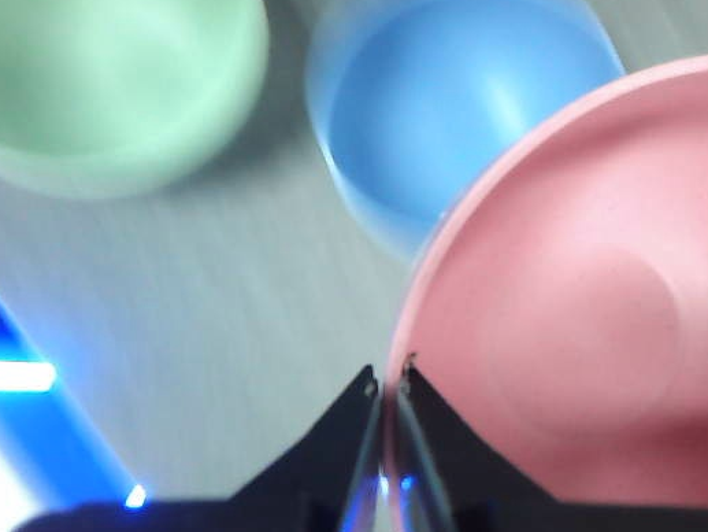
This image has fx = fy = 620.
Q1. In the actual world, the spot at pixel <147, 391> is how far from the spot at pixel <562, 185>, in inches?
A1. approximately 10.3 inches

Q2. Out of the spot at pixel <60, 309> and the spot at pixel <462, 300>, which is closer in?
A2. the spot at pixel <462, 300>

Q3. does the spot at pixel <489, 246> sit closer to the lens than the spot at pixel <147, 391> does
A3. yes

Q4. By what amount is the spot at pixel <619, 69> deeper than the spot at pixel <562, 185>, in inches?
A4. approximately 5.4 inches

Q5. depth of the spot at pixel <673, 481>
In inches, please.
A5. approximately 6.5 inches

